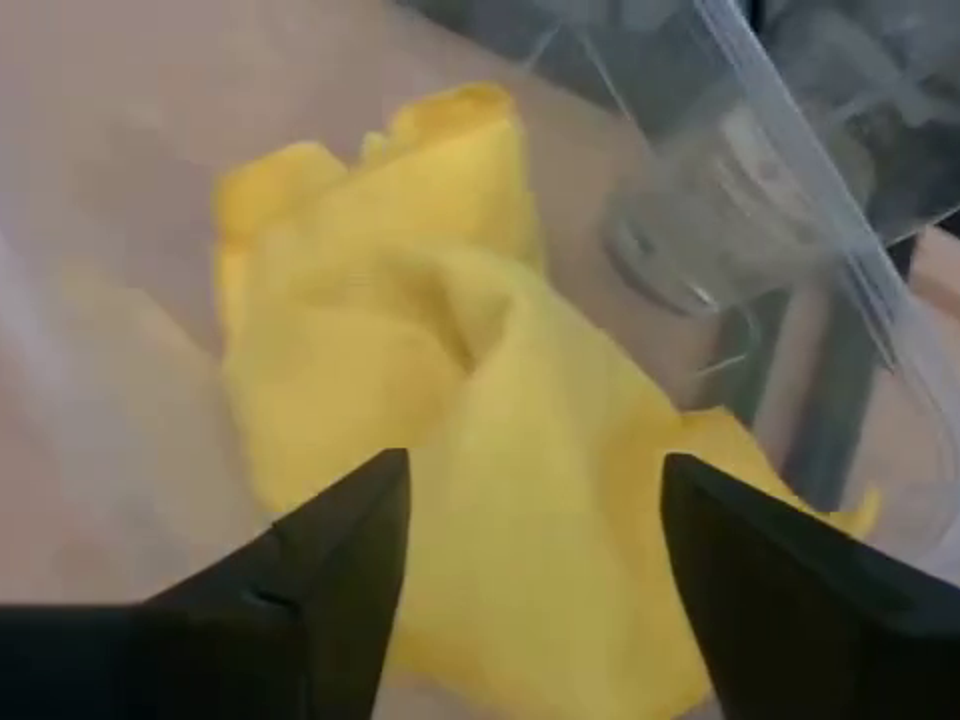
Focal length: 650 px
1. how much further forward from fingertips to the yellow towel at x=409, y=343
I need it in millimeters.
Looks like 95 millimetres.
2. Determine the left-right offset of the yellow towel at x=409, y=343 from the fingertips. I need it in millimeters.
Best guess: 34 millimetres to the left.
